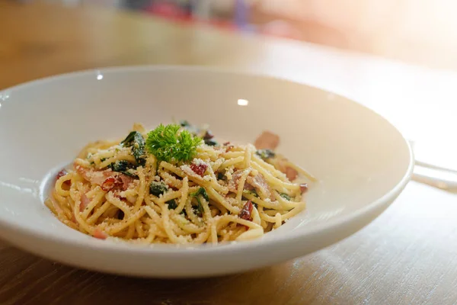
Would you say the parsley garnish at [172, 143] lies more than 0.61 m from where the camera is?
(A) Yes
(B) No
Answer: B
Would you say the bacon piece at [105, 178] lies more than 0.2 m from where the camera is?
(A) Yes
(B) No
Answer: A
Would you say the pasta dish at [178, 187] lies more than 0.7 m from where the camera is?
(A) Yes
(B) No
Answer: B
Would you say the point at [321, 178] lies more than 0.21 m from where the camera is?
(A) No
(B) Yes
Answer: B
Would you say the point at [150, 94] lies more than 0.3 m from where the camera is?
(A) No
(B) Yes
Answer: B
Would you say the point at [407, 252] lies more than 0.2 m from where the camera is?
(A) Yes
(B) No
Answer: A
